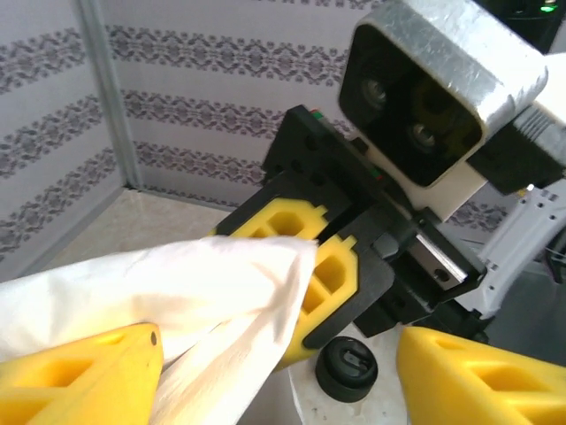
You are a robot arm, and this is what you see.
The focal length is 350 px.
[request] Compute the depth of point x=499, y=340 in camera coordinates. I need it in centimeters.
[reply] 59.2 cm
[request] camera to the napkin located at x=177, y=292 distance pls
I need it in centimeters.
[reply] 9.2 cm
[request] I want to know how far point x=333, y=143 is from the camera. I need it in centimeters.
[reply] 13.6 cm
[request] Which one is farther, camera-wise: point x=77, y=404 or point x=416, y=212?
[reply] Point x=416, y=212
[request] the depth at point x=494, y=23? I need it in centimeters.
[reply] 7.9 cm
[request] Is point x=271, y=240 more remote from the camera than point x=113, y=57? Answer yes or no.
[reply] No
